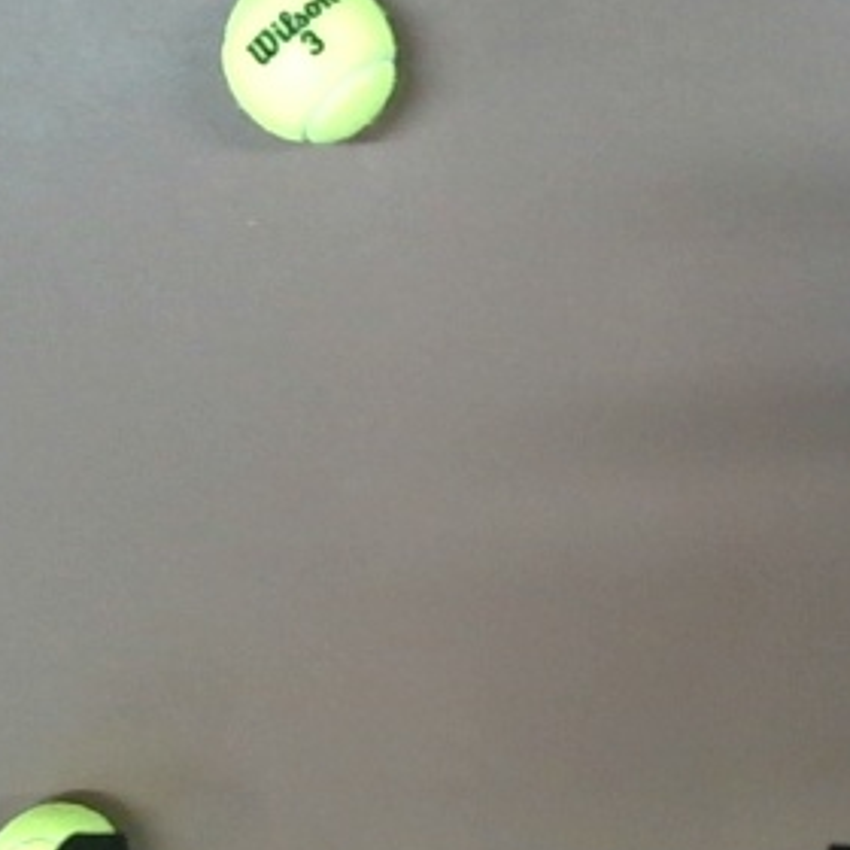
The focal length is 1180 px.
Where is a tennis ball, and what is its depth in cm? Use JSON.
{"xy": [311, 44], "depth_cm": 45.1}
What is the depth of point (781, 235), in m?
0.543
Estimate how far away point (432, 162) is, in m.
0.526
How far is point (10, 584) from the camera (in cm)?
57.7
